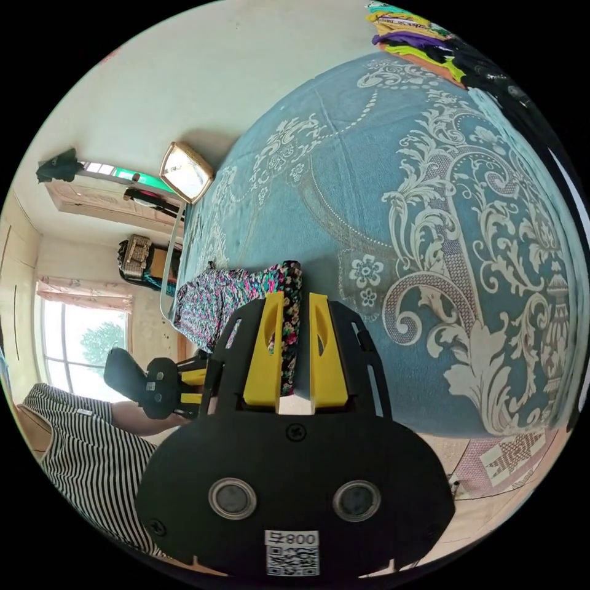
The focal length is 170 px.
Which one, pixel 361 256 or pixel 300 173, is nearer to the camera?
pixel 361 256

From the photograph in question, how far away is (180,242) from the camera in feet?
7.152

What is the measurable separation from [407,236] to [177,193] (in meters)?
1.502

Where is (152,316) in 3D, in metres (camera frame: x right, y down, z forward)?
(-2.777, 0.276, 2.618)

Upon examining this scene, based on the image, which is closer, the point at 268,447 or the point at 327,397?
the point at 268,447

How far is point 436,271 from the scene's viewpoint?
138 mm

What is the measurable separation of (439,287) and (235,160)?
948 mm

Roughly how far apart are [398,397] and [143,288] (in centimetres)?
377.3

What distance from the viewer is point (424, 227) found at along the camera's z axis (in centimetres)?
14.7

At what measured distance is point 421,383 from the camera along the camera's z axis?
0.441 feet

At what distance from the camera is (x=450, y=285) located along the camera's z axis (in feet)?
0.418

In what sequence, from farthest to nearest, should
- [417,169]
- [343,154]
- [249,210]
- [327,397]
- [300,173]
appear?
[249,210] > [300,173] > [343,154] > [417,169] > [327,397]

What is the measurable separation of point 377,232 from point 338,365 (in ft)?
0.597

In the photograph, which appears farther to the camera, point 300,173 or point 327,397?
point 300,173

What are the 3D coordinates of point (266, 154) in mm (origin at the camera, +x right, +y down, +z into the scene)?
(-101, -481, 439)

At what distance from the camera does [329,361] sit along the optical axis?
7.4 centimetres

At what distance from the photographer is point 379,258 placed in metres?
0.185

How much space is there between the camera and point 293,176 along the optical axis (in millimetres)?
328

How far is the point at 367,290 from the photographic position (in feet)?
0.632

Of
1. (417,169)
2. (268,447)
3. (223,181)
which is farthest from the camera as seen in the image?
(223,181)

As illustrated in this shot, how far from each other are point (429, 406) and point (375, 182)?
0.279 metres

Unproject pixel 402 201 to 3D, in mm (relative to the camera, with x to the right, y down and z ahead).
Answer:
(127, -121, 166)

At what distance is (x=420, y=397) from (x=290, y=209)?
36.7 cm
